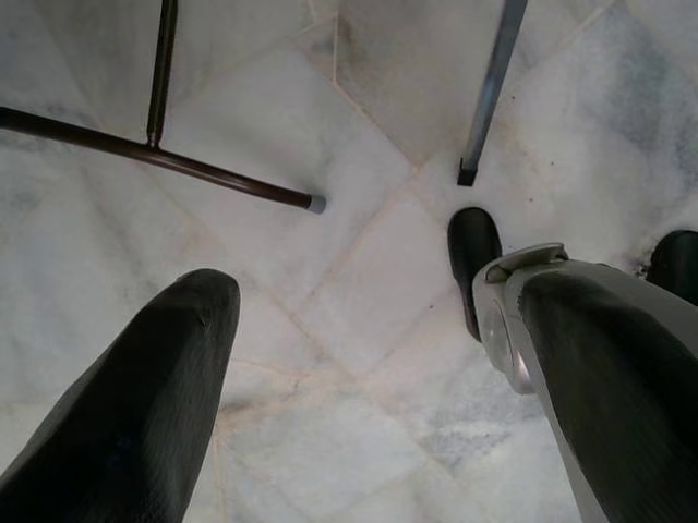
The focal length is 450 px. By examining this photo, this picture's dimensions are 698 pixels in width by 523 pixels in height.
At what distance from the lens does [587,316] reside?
7.8cm

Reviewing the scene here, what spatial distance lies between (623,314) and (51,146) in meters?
0.826

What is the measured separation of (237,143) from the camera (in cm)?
64.9

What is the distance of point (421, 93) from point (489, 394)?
0.451m

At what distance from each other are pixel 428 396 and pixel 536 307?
614 millimetres

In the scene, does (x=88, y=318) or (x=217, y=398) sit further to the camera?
(x=88, y=318)

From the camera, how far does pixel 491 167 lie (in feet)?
2.022

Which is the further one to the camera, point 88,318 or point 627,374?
point 88,318

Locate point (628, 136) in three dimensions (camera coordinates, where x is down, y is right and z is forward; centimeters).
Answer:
(-17.0, 37.1, 59.4)

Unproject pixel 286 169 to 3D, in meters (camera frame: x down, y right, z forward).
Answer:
(-0.136, -0.100, 0.647)

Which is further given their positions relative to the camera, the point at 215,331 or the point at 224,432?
the point at 224,432

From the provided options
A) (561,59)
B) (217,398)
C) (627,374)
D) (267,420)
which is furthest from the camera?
(267,420)

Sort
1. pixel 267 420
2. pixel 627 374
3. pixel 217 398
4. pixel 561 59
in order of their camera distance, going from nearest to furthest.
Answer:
pixel 627 374 → pixel 217 398 → pixel 561 59 → pixel 267 420

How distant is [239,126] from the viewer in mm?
645

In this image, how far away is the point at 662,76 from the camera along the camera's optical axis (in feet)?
1.903

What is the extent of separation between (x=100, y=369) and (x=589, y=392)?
0.078m

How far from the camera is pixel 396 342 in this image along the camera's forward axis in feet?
2.185

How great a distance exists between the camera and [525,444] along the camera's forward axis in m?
0.669

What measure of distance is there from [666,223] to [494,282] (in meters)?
0.400

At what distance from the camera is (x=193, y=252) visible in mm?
682

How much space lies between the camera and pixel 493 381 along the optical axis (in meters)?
0.659

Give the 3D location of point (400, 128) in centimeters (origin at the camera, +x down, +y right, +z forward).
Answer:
(-18.9, 6.5, 62.2)

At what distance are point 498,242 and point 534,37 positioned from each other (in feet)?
0.915
